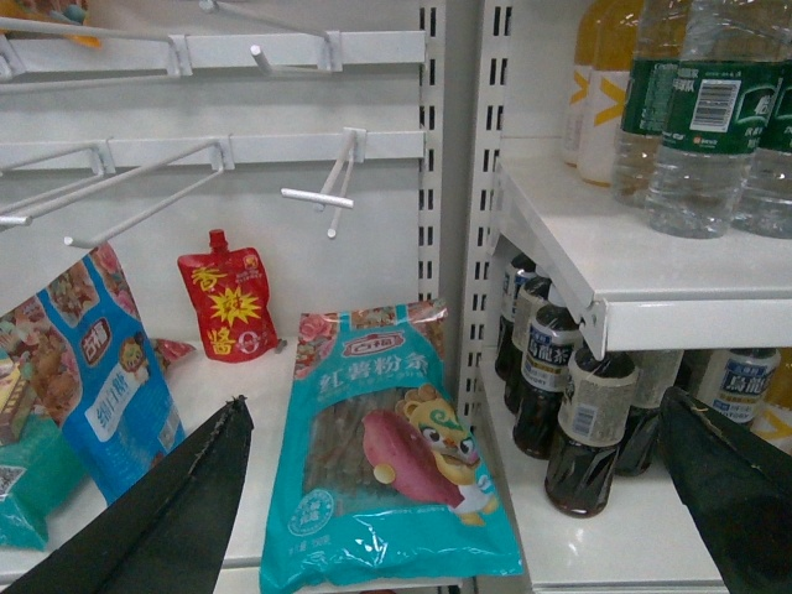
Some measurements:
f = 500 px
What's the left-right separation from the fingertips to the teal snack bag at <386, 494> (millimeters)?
23 millimeters to the left
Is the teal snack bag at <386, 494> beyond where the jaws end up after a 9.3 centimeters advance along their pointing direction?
yep
